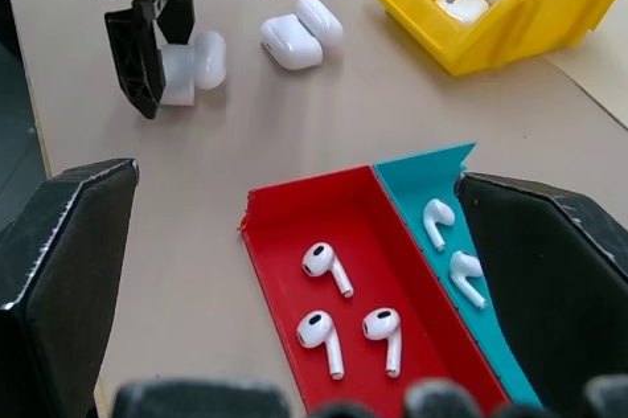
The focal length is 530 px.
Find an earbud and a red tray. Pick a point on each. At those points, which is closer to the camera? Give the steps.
Earbud: pixel (319, 261), depth: about 26.7 cm
Red tray: pixel (343, 209), depth: about 30.1 cm
Comparison: 26.7 < 30.1
Answer: earbud
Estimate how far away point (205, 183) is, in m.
0.307
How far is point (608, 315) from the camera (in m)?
0.063
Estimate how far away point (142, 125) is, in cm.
33.4
